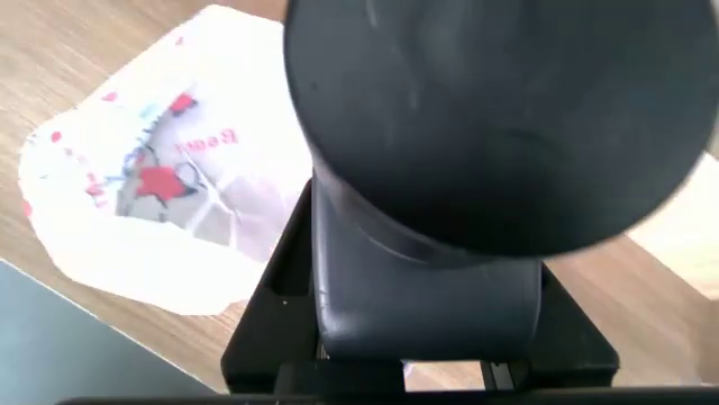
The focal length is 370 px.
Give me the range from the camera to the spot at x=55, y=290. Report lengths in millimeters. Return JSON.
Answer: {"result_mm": 332}
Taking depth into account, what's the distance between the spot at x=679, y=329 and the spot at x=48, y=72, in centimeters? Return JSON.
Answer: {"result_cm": 94.4}
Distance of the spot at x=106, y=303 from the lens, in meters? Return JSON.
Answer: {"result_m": 0.343}
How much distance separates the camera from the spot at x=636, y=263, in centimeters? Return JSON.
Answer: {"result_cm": 60.0}
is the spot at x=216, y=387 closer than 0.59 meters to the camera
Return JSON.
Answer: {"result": true}
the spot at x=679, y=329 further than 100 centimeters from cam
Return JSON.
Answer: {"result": false}
